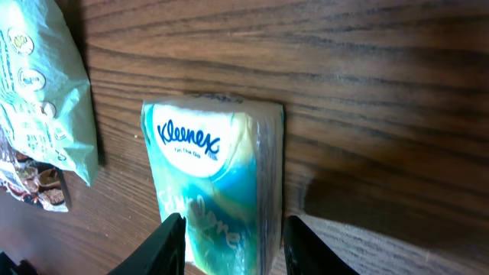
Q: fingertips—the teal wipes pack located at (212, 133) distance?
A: approximately 1.6 in
